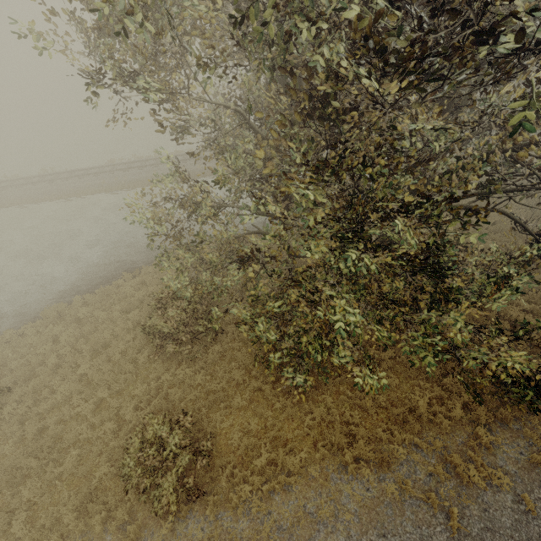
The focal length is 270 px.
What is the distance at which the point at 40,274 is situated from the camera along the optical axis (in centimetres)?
1741

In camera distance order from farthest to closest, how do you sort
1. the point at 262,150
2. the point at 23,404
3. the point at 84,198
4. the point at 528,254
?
the point at 84,198
the point at 23,404
the point at 528,254
the point at 262,150

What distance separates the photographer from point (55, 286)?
16391 millimetres

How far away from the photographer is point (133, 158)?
29.3 meters

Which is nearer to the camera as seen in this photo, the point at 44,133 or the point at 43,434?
the point at 43,434

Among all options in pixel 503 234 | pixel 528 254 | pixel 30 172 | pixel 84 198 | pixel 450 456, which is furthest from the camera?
pixel 30 172

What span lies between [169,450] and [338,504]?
17.0 ft

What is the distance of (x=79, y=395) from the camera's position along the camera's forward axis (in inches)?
440

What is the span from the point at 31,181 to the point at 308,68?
1305 inches

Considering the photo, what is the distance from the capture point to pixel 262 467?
8781 mm

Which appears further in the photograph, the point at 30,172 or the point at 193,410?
the point at 30,172

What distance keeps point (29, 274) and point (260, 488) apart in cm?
1903

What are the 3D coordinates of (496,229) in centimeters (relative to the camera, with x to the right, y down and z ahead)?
(1356, -246, 1622)

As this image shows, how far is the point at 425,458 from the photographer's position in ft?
28.2

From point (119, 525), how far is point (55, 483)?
9.71 feet

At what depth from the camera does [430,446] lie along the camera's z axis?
882cm

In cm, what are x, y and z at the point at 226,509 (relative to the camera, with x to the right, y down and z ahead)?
(-130, 715, 810)

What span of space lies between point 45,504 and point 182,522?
183 inches

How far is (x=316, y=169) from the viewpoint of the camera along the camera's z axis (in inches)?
173

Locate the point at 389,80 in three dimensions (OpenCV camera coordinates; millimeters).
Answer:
(1480, -2365, 3371)

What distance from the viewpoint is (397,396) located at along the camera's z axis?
10148 millimetres

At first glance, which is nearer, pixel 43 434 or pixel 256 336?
pixel 256 336
